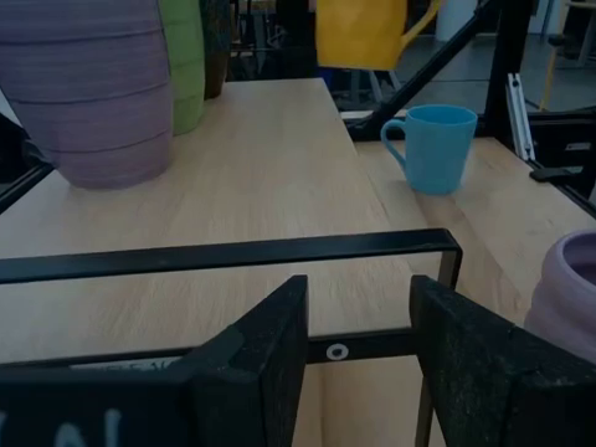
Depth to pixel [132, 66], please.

0.20 m.

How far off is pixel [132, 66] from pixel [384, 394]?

0.25 m.

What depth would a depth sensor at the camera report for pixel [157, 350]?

0.13 m.

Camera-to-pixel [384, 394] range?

0.27 m.

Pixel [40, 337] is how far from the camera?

0.14 m.

